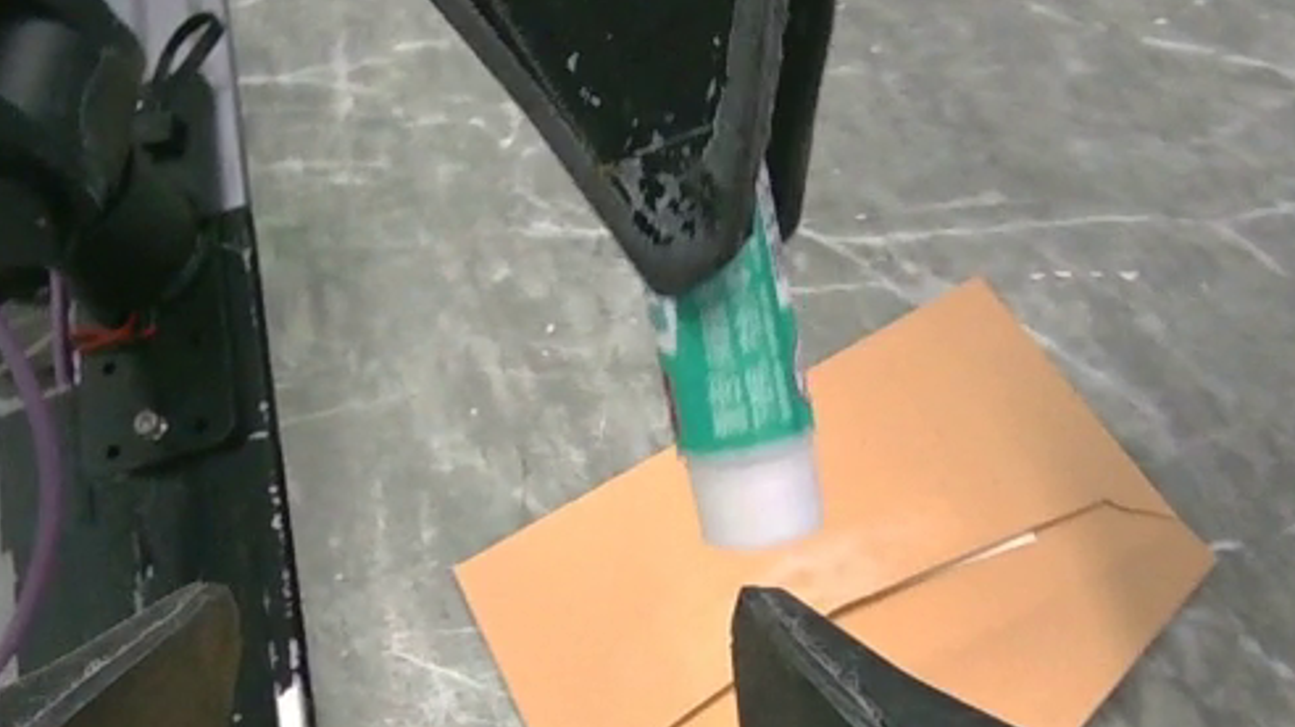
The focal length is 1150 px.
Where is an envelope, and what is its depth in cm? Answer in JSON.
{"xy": [1006, 562], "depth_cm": 37.3}
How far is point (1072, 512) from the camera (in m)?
0.373
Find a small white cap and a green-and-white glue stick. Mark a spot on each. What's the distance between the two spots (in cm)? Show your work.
Small white cap: pixel (759, 504), depth ≈ 15.3 cm
Green-and-white glue stick: pixel (735, 385), depth ≈ 14.9 cm
Difference in the image plane ≈ 1.6 cm
Depth difference = 15.3 - 14.9 = 0.4 cm
Straight-line distance = √(difference in the image plane² + depth difference²) = √(1.6² + 0.4²) = 1.6 cm
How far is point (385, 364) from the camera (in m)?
0.465
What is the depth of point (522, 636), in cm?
40.6
